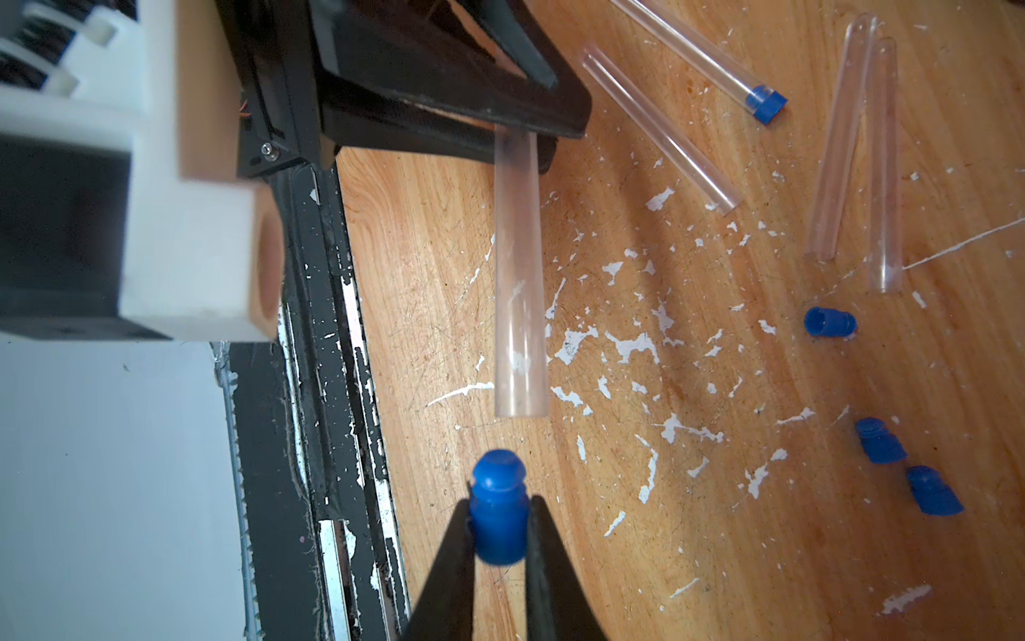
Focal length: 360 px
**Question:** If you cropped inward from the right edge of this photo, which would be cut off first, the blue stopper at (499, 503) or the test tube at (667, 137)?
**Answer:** the test tube

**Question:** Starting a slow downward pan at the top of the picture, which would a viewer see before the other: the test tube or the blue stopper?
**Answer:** the test tube

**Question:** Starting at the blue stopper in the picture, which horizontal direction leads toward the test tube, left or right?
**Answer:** right

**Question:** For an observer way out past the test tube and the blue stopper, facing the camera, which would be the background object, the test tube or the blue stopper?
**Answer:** the blue stopper

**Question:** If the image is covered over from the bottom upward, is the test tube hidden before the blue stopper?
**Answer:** no

